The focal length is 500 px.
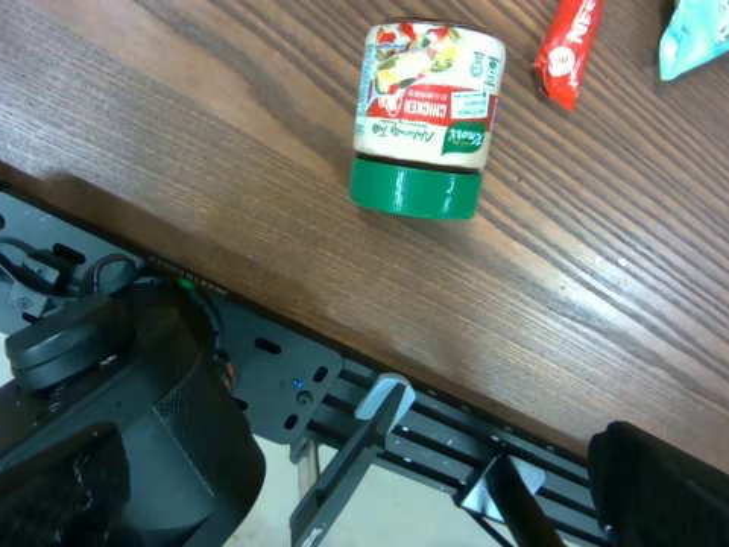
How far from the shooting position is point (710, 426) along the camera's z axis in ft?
1.253

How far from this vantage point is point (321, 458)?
31.5cm

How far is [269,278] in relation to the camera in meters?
0.293

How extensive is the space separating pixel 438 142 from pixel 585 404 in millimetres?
244

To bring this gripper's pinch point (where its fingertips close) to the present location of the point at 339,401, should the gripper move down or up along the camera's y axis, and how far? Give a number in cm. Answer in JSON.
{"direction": "down", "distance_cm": 4.0}

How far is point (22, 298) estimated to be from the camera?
0.246m

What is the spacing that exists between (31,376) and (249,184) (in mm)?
154

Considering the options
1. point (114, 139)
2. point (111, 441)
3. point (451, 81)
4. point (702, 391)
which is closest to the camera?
point (111, 441)

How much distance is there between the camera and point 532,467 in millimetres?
337

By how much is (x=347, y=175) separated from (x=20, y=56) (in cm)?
17.3

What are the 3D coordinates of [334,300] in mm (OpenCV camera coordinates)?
(-18, 16, 304)

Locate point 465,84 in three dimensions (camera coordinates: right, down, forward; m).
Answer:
(0.043, -0.081, 0.211)

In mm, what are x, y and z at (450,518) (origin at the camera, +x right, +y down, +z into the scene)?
(63, 181, 362)

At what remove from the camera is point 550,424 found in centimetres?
35.8

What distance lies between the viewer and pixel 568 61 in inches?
10.62

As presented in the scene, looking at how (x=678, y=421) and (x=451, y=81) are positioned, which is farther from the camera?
(x=678, y=421)

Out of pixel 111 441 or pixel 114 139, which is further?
pixel 114 139

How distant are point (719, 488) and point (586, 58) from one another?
0.909ft

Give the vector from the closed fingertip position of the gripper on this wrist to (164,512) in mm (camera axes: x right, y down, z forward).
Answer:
(-53, 31, 38)

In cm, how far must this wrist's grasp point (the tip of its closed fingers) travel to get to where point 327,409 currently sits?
19.6

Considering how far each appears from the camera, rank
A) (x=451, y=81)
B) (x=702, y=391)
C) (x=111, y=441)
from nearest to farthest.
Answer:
(x=111, y=441) → (x=451, y=81) → (x=702, y=391)

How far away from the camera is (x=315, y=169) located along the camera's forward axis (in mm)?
279

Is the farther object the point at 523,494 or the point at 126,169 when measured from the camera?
the point at 523,494

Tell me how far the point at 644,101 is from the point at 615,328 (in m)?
0.150

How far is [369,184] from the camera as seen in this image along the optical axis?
0.780 feet

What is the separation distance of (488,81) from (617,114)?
12.9 centimetres

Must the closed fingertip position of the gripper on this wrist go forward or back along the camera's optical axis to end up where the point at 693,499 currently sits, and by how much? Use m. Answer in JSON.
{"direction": "back", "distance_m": 0.025}
